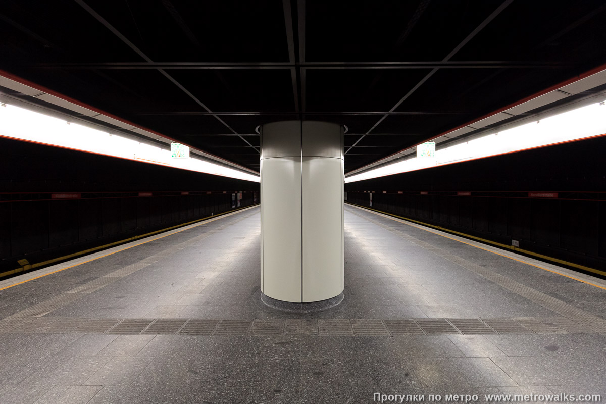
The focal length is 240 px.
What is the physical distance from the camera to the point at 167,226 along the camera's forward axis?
13141 millimetres

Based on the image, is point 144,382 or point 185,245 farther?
point 185,245

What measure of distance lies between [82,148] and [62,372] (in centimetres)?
452

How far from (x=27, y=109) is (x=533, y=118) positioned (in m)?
10.7

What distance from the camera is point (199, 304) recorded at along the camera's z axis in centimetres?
425

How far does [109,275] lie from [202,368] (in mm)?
4587

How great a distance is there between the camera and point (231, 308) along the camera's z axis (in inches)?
162

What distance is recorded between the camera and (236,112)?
361 cm

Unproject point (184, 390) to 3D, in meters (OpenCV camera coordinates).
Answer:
(-1.17, 1.86, 2.37)

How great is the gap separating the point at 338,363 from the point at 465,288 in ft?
12.1

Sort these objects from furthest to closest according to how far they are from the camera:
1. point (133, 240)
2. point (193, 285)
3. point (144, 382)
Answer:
1. point (133, 240)
2. point (193, 285)
3. point (144, 382)

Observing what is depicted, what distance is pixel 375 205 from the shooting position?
86.9 feet

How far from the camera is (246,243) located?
9.34 m

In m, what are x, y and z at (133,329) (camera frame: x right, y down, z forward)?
(-2.45, 1.83, 3.47)

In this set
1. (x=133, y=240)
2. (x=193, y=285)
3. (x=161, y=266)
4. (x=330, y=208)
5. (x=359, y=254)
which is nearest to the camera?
(x=330, y=208)

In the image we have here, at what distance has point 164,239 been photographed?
10.3 metres

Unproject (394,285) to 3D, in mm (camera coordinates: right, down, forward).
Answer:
(1972, 1787, 5176)

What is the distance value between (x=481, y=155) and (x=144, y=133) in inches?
388

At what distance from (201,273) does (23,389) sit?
11.6 feet

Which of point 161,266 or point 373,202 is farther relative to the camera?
point 373,202

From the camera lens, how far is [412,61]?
2.41 m

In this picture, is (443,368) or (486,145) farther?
(486,145)

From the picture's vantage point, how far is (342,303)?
4324mm
